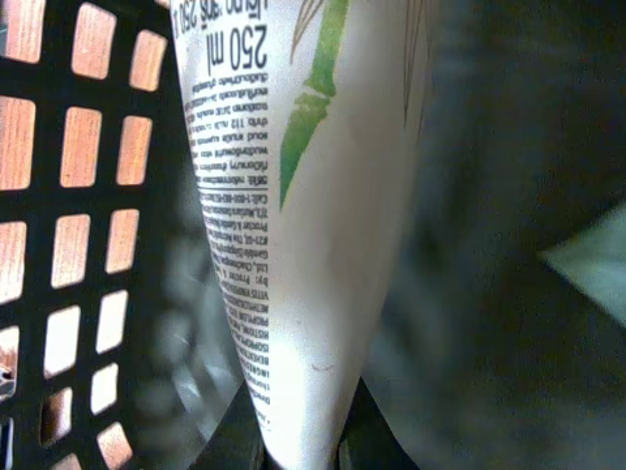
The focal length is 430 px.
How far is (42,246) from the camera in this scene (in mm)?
133

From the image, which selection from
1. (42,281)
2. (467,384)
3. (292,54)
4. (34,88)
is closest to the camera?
(292,54)

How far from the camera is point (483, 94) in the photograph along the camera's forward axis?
140 mm

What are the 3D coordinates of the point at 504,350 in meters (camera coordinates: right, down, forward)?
(0.068, 0.041, 0.152)

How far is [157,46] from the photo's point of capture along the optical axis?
0.150 m

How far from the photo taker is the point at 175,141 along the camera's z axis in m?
0.170

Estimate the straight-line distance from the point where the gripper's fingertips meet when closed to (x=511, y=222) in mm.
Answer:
93

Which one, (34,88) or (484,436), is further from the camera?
(484,436)

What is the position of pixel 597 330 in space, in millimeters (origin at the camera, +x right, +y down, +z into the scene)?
(95, 32, 141)

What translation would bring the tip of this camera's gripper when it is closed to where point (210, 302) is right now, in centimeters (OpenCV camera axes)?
(-4.3, -0.4, 9.2)

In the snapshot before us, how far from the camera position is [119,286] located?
0.557 ft

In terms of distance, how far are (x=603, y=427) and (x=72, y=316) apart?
0.192 m

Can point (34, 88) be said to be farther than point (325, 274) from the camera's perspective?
Yes

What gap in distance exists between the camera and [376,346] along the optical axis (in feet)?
0.546

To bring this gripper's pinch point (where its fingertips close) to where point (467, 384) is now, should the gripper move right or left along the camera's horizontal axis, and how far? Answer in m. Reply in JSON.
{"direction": "right", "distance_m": 0.060}

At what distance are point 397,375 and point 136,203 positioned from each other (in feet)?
0.401

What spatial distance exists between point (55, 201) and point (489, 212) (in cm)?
14.3

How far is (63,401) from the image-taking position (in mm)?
160

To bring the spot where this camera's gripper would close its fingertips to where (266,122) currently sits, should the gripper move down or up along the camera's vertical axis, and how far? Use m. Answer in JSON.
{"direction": "up", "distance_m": 0.050}

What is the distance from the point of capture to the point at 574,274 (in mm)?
130

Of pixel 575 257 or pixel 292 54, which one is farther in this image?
pixel 575 257

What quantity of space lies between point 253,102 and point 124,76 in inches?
4.15

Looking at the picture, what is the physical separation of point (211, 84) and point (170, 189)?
0.122 metres

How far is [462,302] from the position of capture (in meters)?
0.153

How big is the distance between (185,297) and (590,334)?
0.158 meters

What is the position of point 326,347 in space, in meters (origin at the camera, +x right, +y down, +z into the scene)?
(0.002, 0.017, 0.065)

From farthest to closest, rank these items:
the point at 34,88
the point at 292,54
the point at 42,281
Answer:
the point at 42,281
the point at 34,88
the point at 292,54
